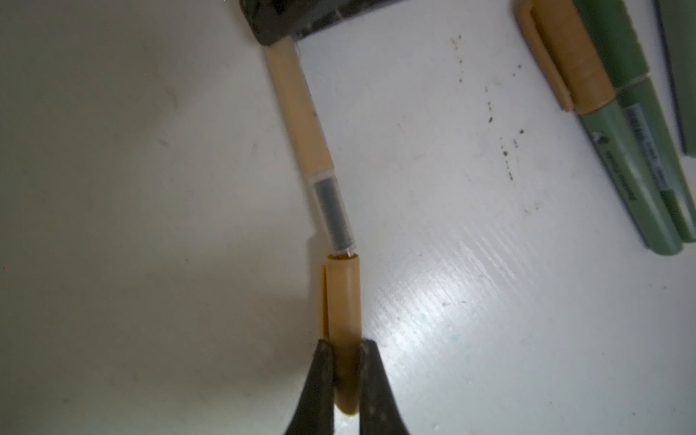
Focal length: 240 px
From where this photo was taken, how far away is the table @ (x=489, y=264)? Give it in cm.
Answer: roughly 11.1 cm
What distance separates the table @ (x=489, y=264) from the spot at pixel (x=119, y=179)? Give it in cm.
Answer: roughly 15.4 cm
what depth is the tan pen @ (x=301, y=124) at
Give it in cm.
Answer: roughly 9.3 cm
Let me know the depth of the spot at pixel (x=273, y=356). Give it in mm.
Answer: roughly 100 mm
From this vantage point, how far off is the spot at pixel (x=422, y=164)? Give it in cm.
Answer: roughly 10.4 cm
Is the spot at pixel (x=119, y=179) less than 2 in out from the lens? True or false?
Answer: false
